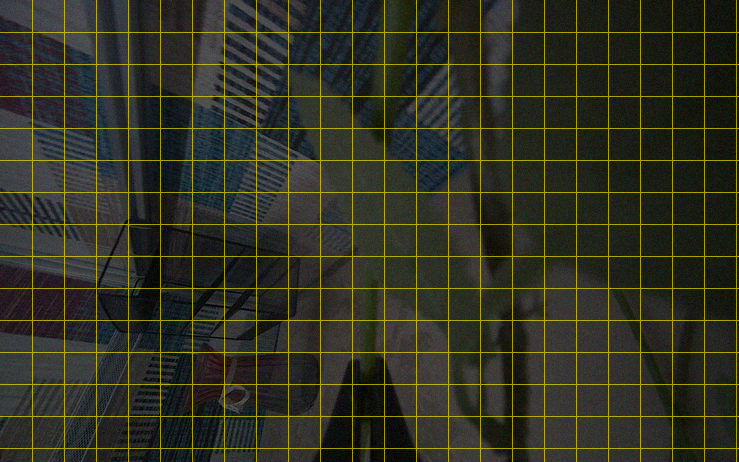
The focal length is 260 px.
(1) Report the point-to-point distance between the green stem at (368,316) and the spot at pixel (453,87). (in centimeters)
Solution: 29.9
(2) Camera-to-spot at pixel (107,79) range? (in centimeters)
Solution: 24.4
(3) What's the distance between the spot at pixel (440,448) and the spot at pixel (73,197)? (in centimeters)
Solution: 67.2
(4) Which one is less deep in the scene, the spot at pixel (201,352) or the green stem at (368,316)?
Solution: green stem at (368,316)
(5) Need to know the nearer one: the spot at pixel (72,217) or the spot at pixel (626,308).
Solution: spot at pixel (626,308)
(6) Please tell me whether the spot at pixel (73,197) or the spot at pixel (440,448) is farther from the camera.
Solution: spot at pixel (73,197)
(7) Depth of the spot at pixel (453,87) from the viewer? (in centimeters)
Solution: 30.0
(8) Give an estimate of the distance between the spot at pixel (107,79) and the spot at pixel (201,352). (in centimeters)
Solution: 38.5
